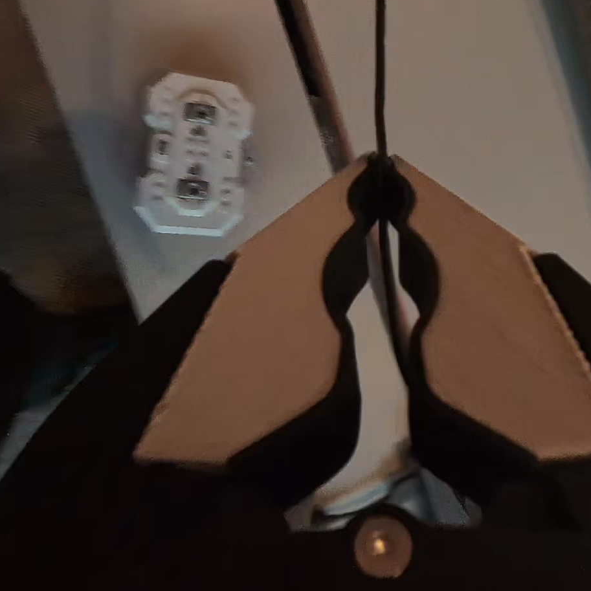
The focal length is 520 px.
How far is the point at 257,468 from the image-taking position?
2.73 inches

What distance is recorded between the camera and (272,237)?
0.342ft

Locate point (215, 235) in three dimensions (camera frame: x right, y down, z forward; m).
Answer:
(-0.053, -0.045, 0.378)

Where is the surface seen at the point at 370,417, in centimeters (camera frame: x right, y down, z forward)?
(6.2, 8.9, 41.7)

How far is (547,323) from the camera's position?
0.079m

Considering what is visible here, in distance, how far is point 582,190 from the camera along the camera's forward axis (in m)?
0.436

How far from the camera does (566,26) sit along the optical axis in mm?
412

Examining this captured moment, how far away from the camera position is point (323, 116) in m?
0.397

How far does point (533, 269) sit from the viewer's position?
8.9 centimetres

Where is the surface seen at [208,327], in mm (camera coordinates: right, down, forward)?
(-13, 4, 87)

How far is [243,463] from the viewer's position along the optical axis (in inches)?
2.73

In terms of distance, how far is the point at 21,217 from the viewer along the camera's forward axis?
1047 millimetres
